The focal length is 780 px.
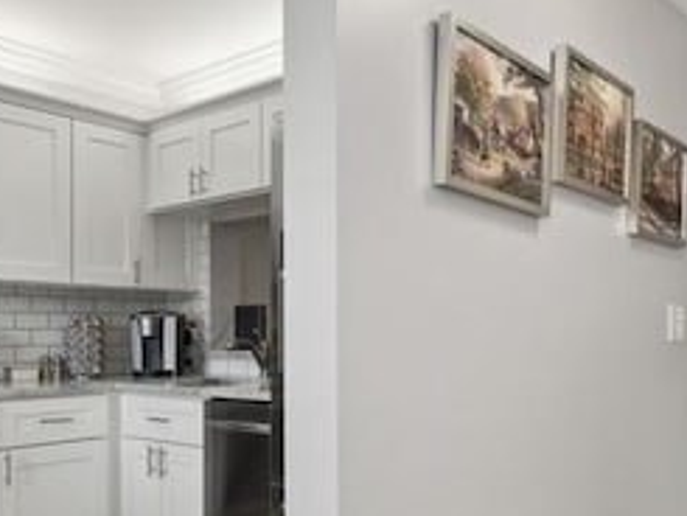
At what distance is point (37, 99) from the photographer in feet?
12.1

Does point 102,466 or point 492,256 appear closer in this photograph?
point 492,256

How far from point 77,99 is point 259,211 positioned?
918 mm

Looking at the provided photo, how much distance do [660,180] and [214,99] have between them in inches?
82.3

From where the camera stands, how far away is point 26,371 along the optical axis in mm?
3822

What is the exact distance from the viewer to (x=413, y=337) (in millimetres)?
1389

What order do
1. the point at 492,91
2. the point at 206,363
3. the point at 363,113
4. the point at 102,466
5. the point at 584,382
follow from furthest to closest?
the point at 206,363 > the point at 102,466 > the point at 584,382 > the point at 492,91 > the point at 363,113

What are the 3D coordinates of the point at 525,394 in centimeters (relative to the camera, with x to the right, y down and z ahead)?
(41, 31, 168)

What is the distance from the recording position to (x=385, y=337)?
133 cm

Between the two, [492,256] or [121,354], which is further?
[121,354]

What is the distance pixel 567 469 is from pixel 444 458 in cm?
52

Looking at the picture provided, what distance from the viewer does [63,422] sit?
3367mm

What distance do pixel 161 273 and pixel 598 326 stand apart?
8.51 feet

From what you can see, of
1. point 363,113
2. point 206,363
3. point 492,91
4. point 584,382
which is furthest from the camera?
point 206,363

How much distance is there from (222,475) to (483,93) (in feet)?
6.52

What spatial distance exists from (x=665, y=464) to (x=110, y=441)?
2388mm

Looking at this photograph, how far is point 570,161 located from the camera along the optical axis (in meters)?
1.84

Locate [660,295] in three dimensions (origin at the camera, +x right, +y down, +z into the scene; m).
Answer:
(0.99, 0.12, 2.33)

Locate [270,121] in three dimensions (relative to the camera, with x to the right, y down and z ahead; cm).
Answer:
(-29, -56, 349)

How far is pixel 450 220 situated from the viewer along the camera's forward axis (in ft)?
4.95

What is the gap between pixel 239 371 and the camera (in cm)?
397

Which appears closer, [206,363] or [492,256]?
[492,256]

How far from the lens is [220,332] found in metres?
4.06
